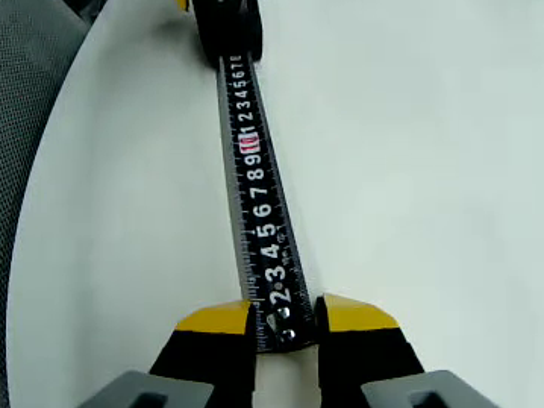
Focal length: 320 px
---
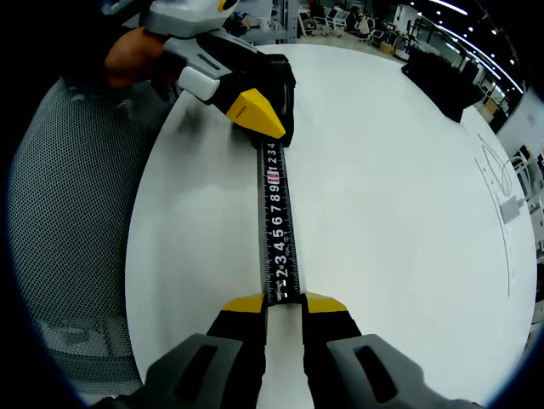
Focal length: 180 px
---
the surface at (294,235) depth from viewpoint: 145 millimetres
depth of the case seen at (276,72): 120 millimetres
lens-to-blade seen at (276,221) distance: 135 millimetres
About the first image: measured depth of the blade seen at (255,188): 153 millimetres
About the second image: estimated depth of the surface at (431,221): 146 millimetres
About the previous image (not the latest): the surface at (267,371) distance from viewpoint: 123 millimetres
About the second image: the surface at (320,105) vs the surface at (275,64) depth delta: 97 millimetres
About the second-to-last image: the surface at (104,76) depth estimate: 233 millimetres
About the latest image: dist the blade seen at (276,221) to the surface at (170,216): 106 millimetres
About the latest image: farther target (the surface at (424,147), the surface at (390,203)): the surface at (424,147)
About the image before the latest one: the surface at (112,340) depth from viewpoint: 133 millimetres
